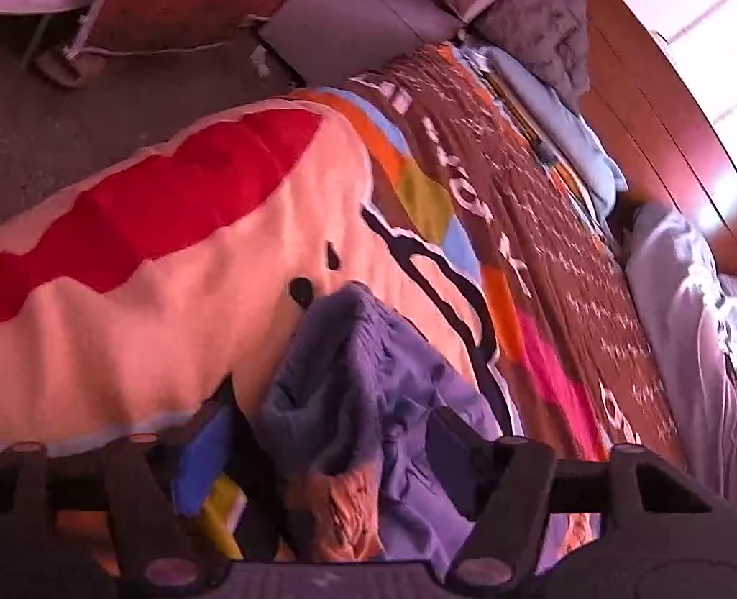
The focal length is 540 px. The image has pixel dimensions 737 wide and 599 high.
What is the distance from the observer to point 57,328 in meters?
0.119

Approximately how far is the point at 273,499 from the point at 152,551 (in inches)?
3.66

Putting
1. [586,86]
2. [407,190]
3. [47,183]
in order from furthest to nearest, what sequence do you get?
[586,86] > [47,183] > [407,190]

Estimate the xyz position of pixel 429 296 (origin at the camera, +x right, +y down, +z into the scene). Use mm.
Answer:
(39, -2, 342)

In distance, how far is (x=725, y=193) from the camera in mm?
1670

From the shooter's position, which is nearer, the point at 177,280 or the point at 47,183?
the point at 177,280

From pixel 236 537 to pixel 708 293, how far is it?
1.494 metres

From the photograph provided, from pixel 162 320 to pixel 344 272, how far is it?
0.124m

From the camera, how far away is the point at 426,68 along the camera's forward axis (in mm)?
760

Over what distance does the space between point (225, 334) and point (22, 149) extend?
71.1 cm

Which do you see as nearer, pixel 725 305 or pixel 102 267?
pixel 102 267

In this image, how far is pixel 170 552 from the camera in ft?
0.205

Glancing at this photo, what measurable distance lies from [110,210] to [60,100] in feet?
2.587

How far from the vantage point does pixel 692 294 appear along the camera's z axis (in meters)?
1.154

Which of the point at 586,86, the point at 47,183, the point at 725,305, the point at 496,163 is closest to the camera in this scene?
the point at 47,183

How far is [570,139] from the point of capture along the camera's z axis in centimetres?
138.4

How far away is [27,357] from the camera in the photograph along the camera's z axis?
11.2cm

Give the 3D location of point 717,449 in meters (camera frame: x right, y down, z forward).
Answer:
(0.642, 0.273, 0.805)

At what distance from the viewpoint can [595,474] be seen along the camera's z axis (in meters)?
0.090

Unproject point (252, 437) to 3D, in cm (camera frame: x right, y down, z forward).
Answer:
(-3.5, 4.3, 16.0)

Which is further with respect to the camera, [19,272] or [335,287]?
[335,287]

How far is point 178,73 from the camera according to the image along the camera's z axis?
104.4 cm

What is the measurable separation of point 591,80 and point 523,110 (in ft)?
1.498
